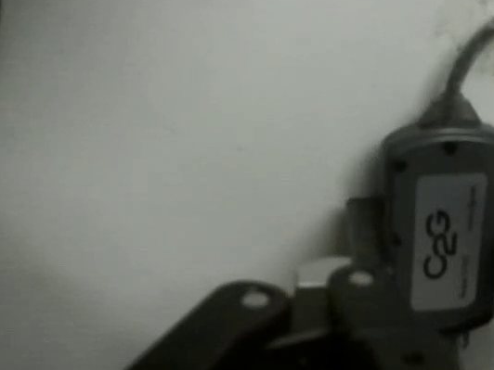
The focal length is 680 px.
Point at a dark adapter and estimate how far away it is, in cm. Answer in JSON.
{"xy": [446, 155], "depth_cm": 15.0}
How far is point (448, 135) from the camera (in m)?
0.149
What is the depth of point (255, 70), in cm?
16.6
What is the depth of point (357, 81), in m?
0.165
